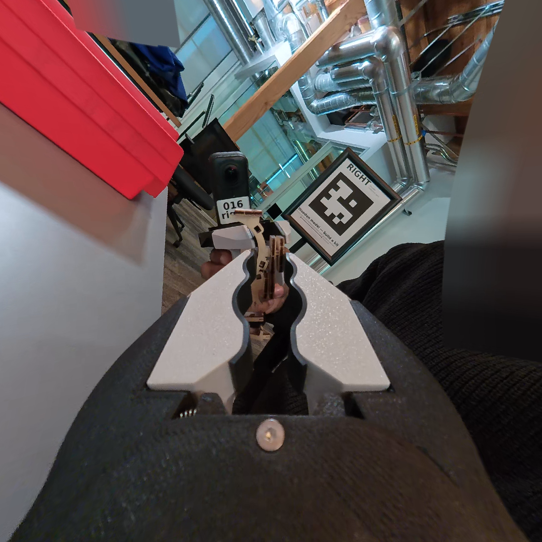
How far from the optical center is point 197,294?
0.096 meters

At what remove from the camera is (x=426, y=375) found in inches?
2.60

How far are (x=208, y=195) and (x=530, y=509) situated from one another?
240.7 cm

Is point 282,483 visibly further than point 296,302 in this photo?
No

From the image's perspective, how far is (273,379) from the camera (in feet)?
0.991

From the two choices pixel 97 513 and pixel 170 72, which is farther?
pixel 170 72

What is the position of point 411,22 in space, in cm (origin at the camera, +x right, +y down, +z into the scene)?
(146.9, -258.7, 248.2)

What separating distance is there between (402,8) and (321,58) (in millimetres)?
820

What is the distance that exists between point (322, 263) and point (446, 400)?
3.203 metres

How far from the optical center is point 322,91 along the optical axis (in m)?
3.626

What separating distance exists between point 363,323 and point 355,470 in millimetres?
46

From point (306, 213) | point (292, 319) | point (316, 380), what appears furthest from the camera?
point (306, 213)

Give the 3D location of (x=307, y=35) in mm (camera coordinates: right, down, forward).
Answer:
(497, -3157, 3224)

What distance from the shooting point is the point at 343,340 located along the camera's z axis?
0.249 ft

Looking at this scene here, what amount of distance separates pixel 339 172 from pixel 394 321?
64.0cm

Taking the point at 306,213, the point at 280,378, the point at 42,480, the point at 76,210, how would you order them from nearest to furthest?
the point at 42,480
the point at 76,210
the point at 280,378
the point at 306,213

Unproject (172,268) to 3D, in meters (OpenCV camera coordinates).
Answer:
(-0.766, -0.017, 1.864)

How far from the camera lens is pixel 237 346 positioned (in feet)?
0.242

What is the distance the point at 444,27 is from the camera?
7.845ft

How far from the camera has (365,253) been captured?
293.6cm

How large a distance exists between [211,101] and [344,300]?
9.827 ft

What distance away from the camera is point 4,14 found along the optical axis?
0.214 m

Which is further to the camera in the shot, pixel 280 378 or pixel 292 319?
pixel 292 319
